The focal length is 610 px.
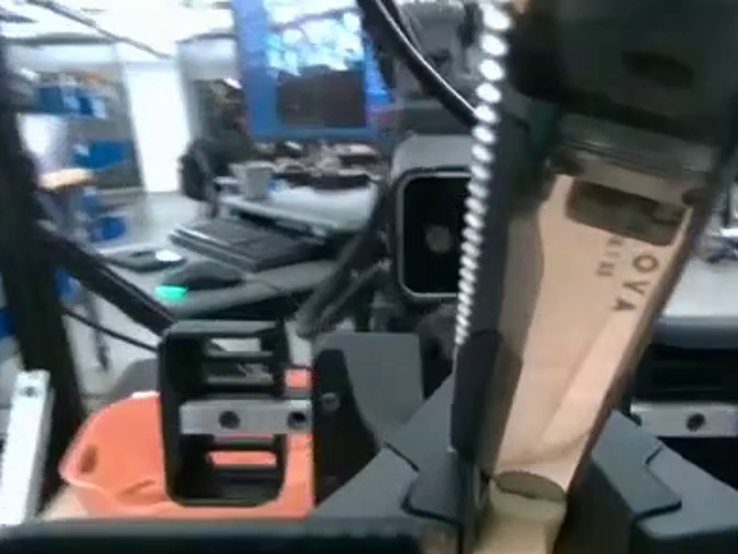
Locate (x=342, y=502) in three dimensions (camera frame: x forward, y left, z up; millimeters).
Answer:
(63, 2, -23)

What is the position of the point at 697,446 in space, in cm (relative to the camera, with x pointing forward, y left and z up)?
(17.5, -10.2, -5.2)

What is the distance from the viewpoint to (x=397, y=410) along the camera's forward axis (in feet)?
0.53

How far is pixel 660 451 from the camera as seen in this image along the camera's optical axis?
69 mm

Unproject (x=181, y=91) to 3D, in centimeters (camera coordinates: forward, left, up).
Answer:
(466.1, 133.6, 134.6)

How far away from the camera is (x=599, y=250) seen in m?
0.05

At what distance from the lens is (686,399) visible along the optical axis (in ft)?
0.57

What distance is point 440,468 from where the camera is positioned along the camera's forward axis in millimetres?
68

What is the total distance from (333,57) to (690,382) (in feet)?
3.70

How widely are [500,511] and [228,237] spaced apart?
4.072 feet

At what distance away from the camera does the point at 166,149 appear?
4.78 meters

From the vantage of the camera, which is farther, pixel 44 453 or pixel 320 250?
pixel 320 250

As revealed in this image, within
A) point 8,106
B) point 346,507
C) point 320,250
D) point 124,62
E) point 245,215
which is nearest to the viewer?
point 346,507

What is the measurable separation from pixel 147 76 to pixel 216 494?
4.90m

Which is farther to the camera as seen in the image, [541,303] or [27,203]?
[27,203]

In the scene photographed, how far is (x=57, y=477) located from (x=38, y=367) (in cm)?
10.4

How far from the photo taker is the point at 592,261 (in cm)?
5.0

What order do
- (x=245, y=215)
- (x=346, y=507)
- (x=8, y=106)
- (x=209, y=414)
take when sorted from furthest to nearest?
(x=245, y=215)
(x=8, y=106)
(x=209, y=414)
(x=346, y=507)

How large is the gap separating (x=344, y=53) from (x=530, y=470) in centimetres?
117.7

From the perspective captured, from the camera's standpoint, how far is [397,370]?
168 mm

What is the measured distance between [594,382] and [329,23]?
1230 millimetres

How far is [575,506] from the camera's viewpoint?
2.94 inches

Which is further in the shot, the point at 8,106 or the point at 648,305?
the point at 8,106
